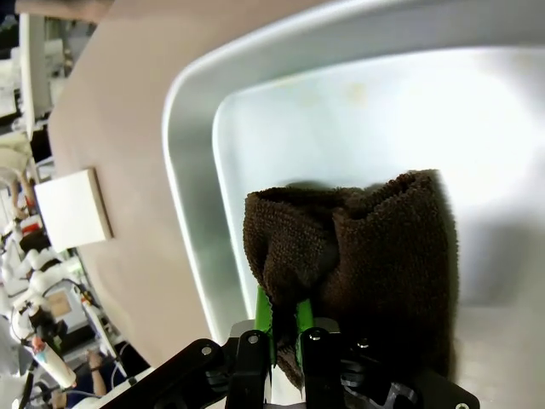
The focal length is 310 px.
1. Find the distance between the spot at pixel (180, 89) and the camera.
about 0.142 m
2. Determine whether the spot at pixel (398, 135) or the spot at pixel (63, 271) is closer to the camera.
the spot at pixel (398, 135)
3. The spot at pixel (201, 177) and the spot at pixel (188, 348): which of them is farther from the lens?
the spot at pixel (201, 177)
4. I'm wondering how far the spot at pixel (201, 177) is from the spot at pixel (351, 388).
about 0.137 m
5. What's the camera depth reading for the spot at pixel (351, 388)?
about 0.092 m
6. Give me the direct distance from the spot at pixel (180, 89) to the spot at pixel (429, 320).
about 0.153 m
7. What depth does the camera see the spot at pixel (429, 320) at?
about 0.103 m
